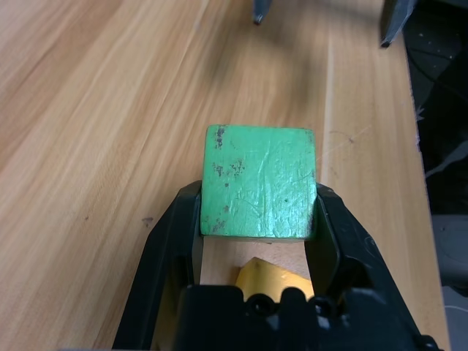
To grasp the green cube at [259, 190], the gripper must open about 4 cm.
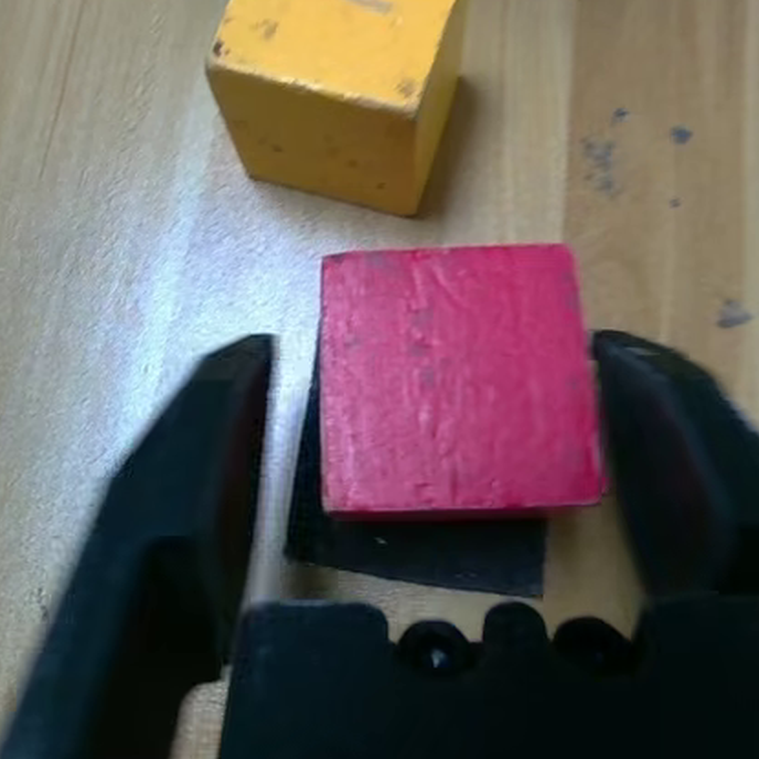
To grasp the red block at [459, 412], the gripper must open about 4 cm.
